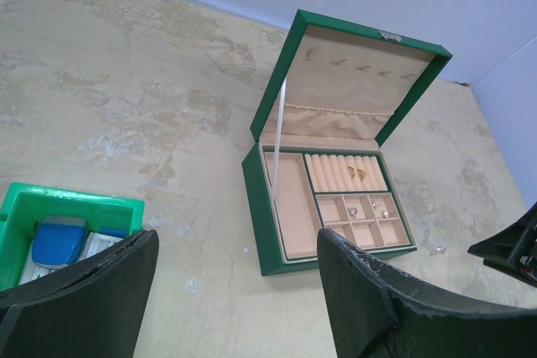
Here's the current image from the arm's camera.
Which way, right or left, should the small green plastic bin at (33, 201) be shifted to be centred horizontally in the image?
Right.
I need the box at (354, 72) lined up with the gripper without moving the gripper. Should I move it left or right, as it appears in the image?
Left.
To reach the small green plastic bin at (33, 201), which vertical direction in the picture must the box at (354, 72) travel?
Down.
